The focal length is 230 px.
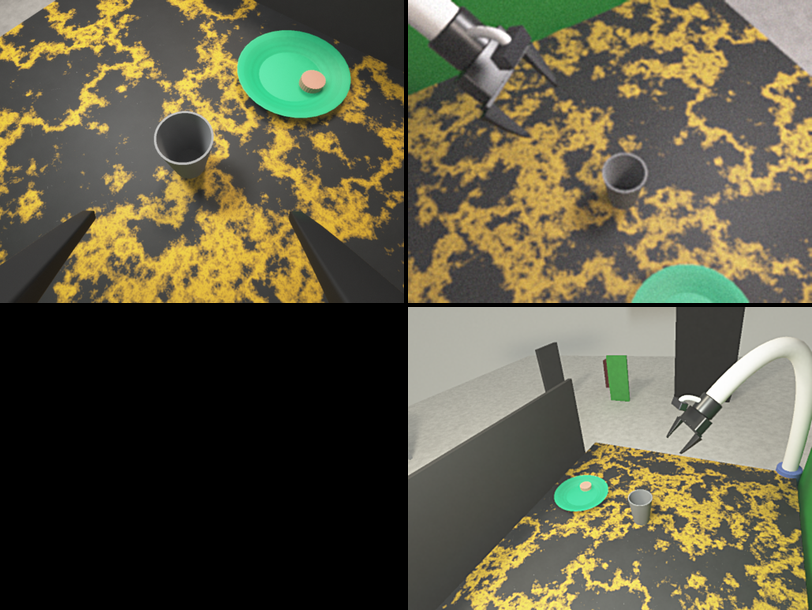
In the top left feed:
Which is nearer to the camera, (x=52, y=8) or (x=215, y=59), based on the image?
(x=215, y=59)

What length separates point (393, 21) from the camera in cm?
49.4

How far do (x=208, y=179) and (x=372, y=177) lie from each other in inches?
10.92

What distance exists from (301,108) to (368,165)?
150 millimetres

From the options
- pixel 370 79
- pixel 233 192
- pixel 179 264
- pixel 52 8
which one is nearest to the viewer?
pixel 179 264

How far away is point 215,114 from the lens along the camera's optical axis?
0.45 m

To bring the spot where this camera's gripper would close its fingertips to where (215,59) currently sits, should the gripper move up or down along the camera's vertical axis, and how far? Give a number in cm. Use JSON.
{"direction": "up", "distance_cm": 23.1}

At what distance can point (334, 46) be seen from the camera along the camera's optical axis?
19.97 inches

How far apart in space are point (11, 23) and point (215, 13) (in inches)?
64.69

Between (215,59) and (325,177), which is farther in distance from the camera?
(215,59)

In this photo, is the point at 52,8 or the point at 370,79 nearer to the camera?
the point at 370,79

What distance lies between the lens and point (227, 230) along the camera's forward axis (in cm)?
36.4

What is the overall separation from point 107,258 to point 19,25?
0.59 meters

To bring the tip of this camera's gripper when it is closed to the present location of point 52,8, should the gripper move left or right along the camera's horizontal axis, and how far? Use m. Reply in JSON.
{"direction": "left", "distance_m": 0.371}

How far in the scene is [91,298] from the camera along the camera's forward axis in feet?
1.09

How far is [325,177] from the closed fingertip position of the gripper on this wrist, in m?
0.35

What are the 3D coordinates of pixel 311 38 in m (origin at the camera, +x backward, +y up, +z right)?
(-0.493, 0.240, 0.234)

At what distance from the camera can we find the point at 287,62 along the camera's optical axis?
48.8 centimetres

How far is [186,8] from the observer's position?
56.8 cm

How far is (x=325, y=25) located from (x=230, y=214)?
545 millimetres

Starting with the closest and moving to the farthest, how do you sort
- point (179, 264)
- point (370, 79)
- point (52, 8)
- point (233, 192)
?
1. point (179, 264)
2. point (233, 192)
3. point (370, 79)
4. point (52, 8)

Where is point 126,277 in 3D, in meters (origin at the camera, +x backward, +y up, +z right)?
(-0.342, -0.187, -0.112)

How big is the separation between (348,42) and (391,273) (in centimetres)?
52.6

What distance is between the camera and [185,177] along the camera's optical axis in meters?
0.39

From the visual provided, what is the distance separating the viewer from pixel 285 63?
1.599 ft

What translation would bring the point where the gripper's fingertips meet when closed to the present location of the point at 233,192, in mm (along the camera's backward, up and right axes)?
(-273, -37, 58)

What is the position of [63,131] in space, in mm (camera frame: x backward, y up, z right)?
(-443, 39, -264)
